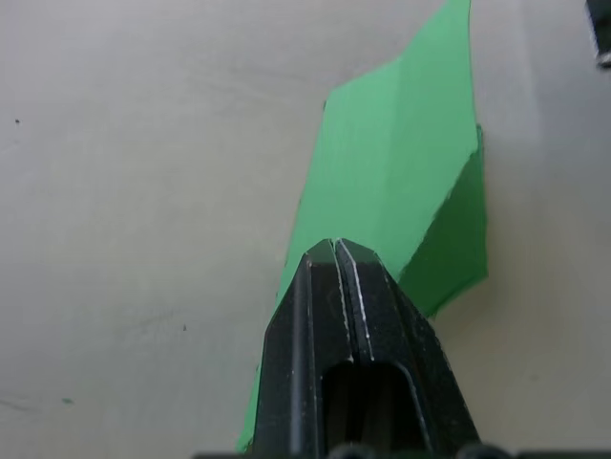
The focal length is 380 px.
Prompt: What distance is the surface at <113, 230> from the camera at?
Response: Depth: 13.0 centimeters.

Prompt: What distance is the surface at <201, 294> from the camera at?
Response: Depth: 12.2 centimeters.

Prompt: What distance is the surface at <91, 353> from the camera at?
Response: Depth: 10.9 centimeters.

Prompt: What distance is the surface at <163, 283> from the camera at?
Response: Depth: 12.2 centimeters.

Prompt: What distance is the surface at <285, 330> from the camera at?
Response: Depth: 6.3 centimeters.

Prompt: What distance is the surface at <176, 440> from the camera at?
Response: Depth: 10.0 centimeters.

